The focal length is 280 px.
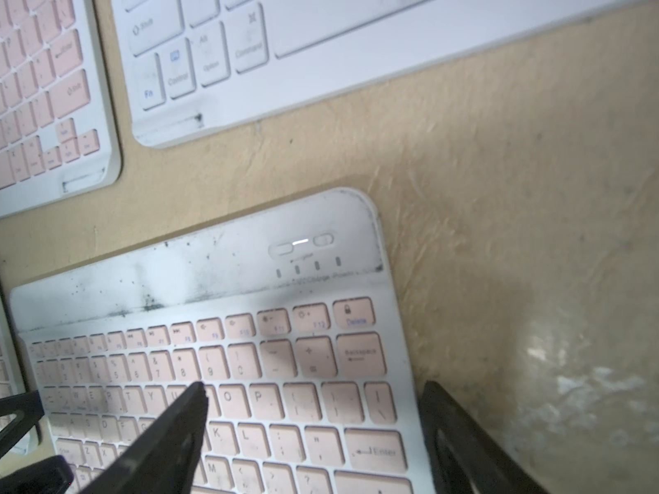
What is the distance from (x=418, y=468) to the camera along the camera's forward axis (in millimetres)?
104

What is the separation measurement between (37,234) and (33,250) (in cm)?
1.2

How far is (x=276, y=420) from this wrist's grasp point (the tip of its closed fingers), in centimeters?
3.6

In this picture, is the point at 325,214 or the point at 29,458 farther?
the point at 29,458

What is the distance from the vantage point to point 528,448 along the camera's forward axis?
92 millimetres

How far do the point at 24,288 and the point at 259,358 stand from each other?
179mm

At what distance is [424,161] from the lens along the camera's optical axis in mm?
91

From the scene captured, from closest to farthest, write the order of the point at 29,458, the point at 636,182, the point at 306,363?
the point at 636,182 → the point at 306,363 → the point at 29,458

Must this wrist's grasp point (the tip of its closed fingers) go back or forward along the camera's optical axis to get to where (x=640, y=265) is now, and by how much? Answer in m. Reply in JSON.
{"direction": "back", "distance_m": 0.017}

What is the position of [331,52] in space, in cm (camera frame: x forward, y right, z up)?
(9.2, 0.1, 6.0)

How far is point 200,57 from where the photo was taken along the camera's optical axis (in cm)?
10.7

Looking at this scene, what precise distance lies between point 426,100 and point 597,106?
4.2cm

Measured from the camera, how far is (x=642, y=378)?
0.081m

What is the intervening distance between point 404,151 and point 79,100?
16.0 centimetres

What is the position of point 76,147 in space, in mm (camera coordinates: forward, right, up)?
(136, -131, 48)

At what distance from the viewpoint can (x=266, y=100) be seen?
0.331ft

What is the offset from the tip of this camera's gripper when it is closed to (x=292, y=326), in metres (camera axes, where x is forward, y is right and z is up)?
(0.017, -0.010, 0.020)

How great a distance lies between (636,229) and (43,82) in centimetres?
25.4

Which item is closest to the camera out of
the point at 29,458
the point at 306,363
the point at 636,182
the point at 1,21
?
the point at 636,182

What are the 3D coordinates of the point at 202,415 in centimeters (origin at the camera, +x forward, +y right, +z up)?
(9.1, -4.3, -5.3)

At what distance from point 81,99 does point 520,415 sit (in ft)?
0.730

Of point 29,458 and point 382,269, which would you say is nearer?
point 382,269

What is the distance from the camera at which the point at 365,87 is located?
9.3 cm

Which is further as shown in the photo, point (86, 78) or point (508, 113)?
point (86, 78)

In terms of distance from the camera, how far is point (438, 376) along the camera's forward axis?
3.88 inches

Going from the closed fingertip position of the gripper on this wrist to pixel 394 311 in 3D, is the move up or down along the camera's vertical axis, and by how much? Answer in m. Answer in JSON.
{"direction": "up", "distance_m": 0.029}

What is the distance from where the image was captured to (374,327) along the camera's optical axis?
102 millimetres
